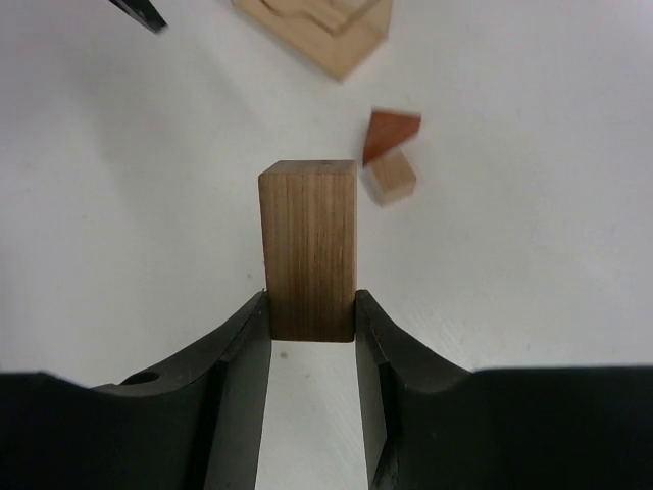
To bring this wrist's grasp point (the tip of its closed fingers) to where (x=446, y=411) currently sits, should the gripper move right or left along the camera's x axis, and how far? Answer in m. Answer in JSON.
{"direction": "right", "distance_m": 0.018}

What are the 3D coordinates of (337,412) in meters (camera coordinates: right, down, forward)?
(0.007, 0.123, 0.301)

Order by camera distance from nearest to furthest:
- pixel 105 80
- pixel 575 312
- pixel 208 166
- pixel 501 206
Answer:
pixel 575 312 → pixel 501 206 → pixel 208 166 → pixel 105 80

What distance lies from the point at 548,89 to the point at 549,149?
0.061 metres

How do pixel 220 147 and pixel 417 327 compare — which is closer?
pixel 417 327

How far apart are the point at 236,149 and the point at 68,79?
7.83 inches

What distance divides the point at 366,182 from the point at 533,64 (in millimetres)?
194

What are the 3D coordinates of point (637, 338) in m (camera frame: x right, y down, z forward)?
(0.233, 0.068, 0.300)

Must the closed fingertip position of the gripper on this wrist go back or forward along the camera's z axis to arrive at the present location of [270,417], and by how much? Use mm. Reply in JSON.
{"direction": "forward", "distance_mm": 154}

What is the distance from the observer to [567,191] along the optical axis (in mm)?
335

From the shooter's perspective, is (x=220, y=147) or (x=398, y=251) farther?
(x=220, y=147)

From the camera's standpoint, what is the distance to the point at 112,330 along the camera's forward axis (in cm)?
33.0

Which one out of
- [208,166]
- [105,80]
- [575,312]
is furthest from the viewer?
[105,80]

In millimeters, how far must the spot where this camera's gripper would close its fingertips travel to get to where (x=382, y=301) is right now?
180

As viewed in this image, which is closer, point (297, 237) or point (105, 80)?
point (297, 237)

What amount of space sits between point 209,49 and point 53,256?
245 millimetres

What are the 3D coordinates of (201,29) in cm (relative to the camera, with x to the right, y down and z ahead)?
(-13.0, -22.3, 40.8)

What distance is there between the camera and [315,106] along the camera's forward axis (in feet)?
1.226

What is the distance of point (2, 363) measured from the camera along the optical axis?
0.329 meters

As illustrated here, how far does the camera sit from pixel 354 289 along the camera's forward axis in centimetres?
14.1

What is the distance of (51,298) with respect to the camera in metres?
0.341

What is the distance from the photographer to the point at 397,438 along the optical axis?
0.062 meters

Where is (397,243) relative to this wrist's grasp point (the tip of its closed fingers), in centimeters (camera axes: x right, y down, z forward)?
(6.2, -2.3, 18.4)

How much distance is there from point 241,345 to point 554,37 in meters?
0.428

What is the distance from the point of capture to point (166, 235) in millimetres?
349

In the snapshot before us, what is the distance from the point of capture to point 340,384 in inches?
12.05
